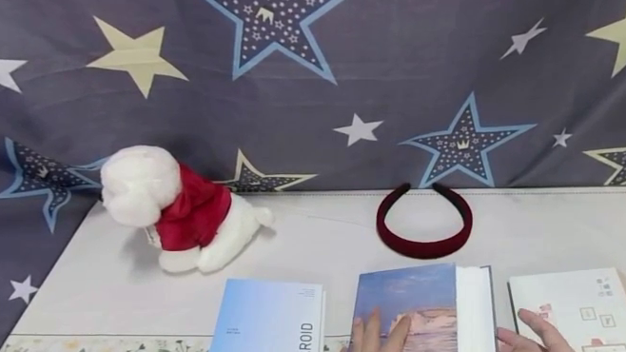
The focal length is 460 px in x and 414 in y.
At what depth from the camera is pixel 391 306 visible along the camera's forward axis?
529 mm

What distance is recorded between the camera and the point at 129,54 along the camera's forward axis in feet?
2.021

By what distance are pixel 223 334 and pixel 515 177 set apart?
1.602 feet

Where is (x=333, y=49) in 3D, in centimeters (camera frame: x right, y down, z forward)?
(2.5, -15.2, 52.3)

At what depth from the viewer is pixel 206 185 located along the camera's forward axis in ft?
2.061

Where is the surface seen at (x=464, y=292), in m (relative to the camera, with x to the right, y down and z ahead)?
(0.174, 0.149, 0.502)

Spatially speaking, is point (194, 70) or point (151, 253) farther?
point (151, 253)

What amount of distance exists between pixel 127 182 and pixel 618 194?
0.689 metres

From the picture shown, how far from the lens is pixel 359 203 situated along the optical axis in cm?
72.4

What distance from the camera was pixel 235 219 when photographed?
647 mm

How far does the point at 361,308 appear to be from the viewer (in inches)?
21.43

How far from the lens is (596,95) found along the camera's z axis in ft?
1.827

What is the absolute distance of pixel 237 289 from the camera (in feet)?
1.879

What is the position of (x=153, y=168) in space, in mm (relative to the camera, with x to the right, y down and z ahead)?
(-185, -7, 583)

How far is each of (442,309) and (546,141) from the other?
0.322 meters

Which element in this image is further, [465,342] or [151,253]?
[151,253]

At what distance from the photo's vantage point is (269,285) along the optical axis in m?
0.573

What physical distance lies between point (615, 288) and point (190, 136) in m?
0.598

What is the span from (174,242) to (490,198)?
1.488ft

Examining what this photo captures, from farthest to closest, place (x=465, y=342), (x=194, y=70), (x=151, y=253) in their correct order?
(x=151, y=253)
(x=194, y=70)
(x=465, y=342)

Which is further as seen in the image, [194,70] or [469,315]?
[194,70]

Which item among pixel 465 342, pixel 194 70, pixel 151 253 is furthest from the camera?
pixel 151 253

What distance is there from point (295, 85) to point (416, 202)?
10.63 inches
